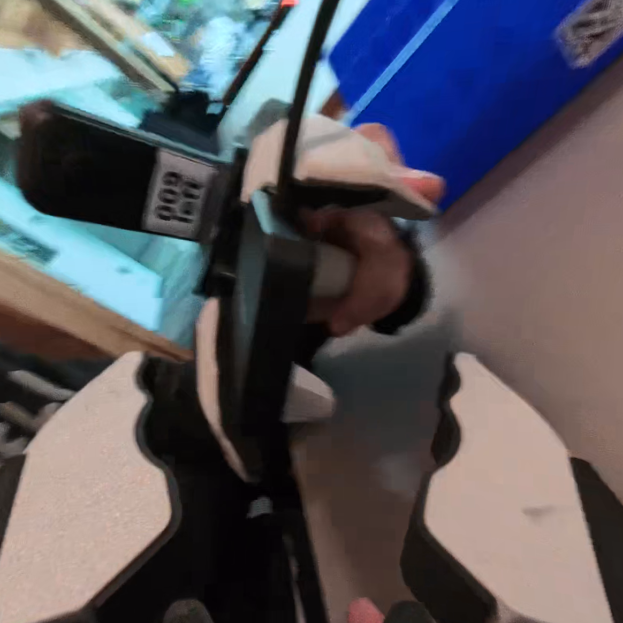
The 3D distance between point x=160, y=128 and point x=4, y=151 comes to 4.407 m.
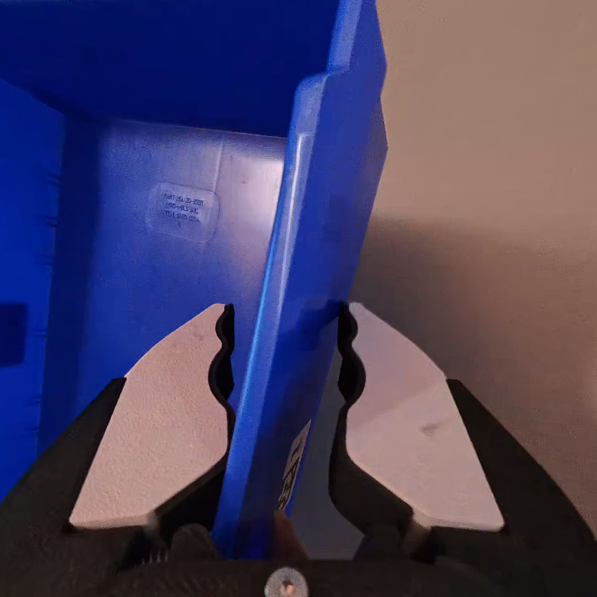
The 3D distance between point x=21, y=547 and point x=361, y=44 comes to 0.109 m.
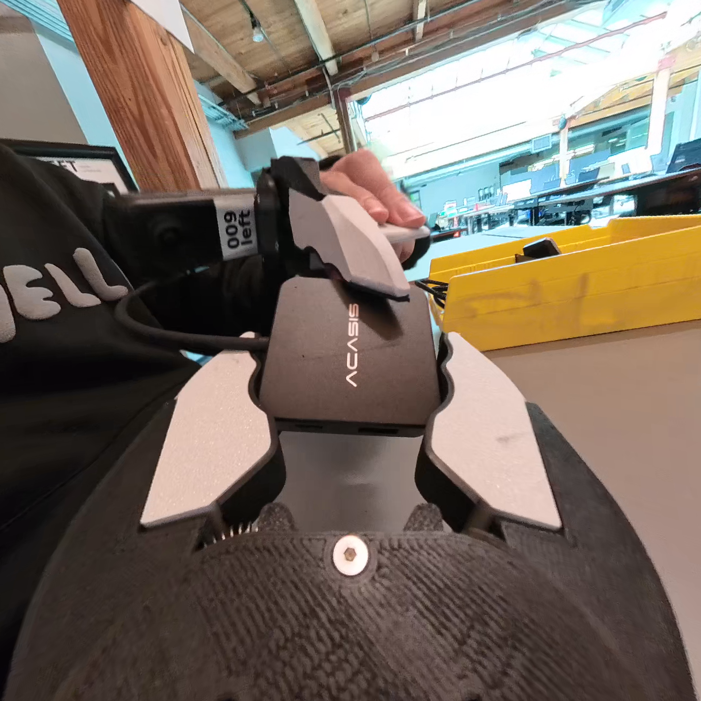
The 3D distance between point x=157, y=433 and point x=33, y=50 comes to 4.002 m.
